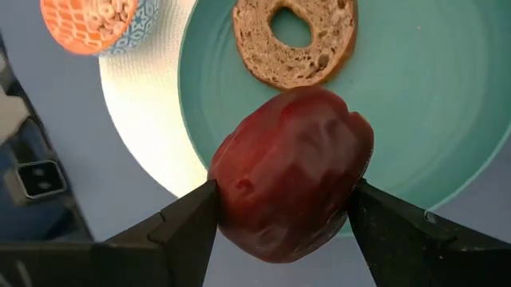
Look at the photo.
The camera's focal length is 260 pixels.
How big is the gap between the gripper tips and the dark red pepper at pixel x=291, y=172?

2 centimetres

